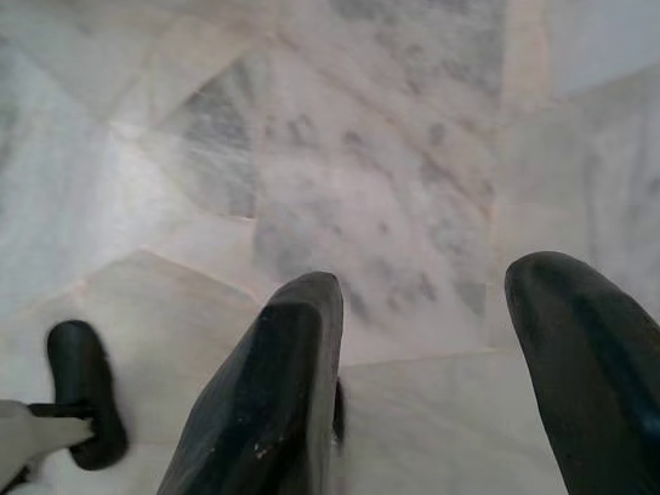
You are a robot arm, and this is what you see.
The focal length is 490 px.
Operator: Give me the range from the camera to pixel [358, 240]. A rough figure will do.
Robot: About 0.66 m
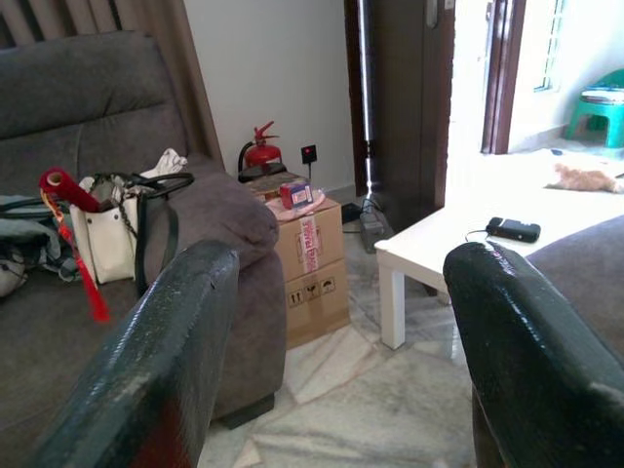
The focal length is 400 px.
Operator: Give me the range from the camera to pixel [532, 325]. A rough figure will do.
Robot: About 0.07 m
